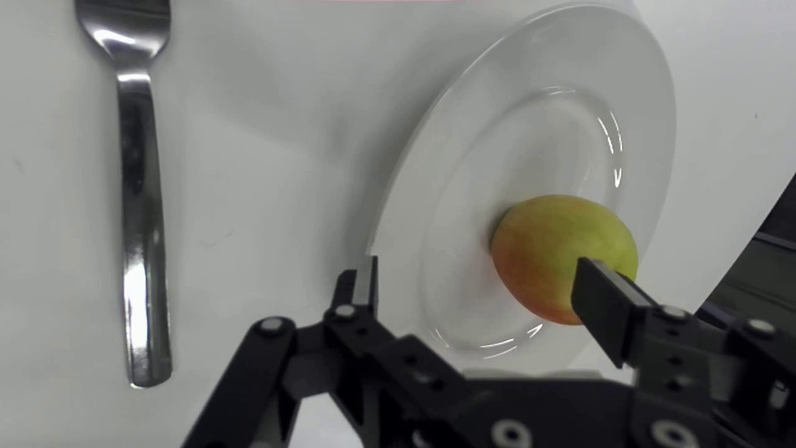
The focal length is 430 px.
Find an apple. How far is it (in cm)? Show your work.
Location: (553, 242)
Endpoints: (511, 295), (609, 210)
Apparent size = sqrt((609 - 511)^2 + (295 - 210)^2) = 130 px
Real size: about 6.9 cm
Distance = focal length * real size / apparent size = 430 * 6.9 / 130 = 22.8 cm
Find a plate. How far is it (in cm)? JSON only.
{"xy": [428, 143], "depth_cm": 20.1}
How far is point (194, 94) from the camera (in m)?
0.15
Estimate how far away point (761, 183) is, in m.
0.50
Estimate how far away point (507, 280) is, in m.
0.24
